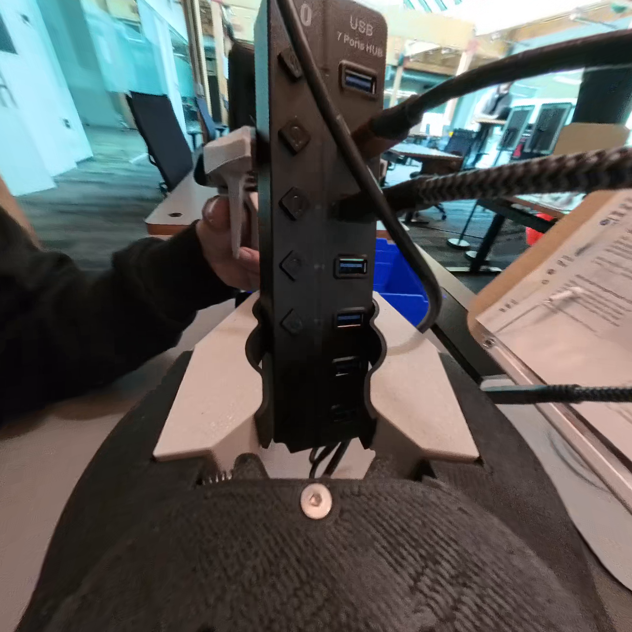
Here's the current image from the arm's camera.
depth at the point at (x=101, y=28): 3.77 metres
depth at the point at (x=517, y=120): 2.28 metres
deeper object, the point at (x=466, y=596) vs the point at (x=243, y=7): the point at (x=243, y=7)
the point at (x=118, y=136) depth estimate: 4.64 metres
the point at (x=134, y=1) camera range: 4.09 metres
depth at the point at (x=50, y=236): 2.18 metres
